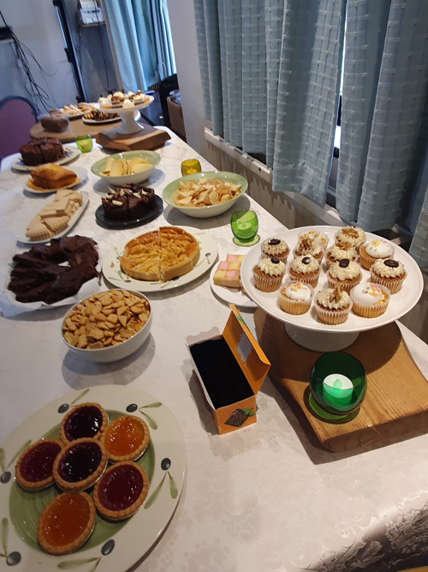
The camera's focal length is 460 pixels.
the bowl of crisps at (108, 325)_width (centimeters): 17.0
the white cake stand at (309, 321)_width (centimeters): 28.4
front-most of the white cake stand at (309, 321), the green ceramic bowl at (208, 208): white cake stand
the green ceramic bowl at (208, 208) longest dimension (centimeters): 23.4
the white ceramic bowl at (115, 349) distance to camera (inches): 31.7
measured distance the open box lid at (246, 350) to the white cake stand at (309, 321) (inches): 4.4
